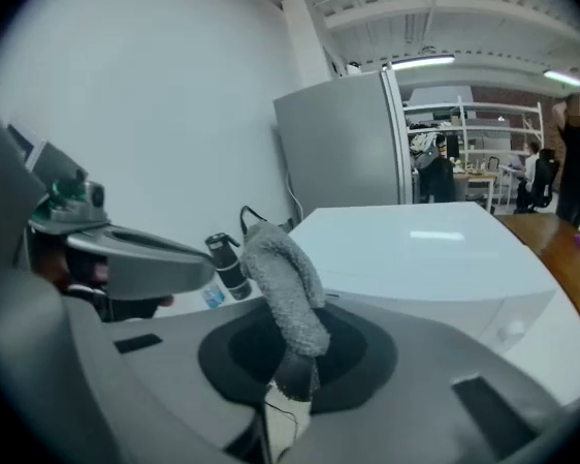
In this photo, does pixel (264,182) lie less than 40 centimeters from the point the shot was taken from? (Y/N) N.
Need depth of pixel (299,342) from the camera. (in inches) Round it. 3 inches.
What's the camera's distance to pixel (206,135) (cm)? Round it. 51 centimeters.
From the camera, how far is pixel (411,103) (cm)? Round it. 220 centimeters.
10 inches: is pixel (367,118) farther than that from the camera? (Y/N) Y.
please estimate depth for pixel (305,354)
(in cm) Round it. 7 centimeters.
